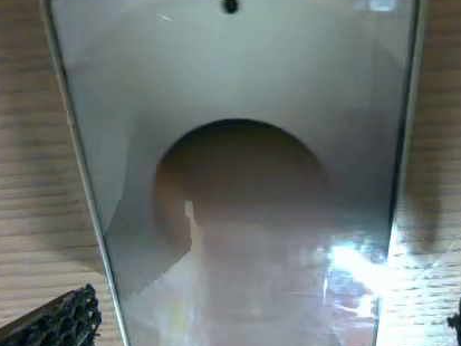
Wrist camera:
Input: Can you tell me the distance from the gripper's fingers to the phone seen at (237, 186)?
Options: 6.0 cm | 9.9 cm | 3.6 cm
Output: 3.6 cm
